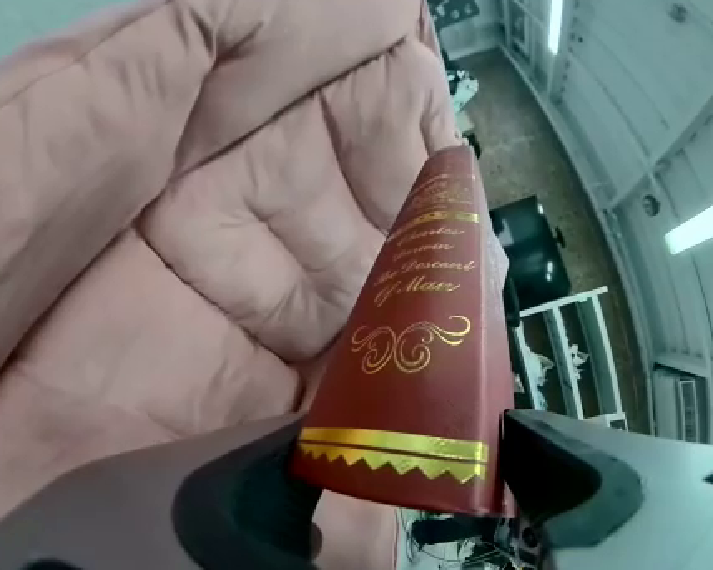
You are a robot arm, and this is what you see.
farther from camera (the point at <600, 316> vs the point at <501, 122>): the point at <501, 122>
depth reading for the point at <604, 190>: 209.0 centimeters
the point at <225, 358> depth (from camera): 36.4 centimeters
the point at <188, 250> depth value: 31.5 centimeters
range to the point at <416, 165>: 35.9 centimeters
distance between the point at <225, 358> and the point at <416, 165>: 40.8 centimeters
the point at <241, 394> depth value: 35.3 centimeters
